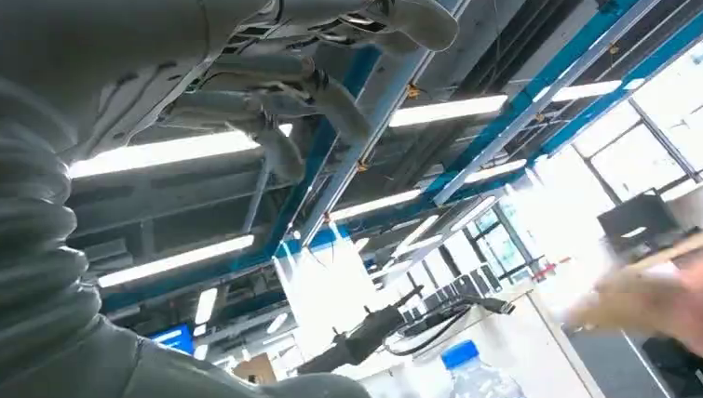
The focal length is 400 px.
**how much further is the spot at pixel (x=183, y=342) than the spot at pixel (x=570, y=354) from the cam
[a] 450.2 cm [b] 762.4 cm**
[a] 450.2 cm

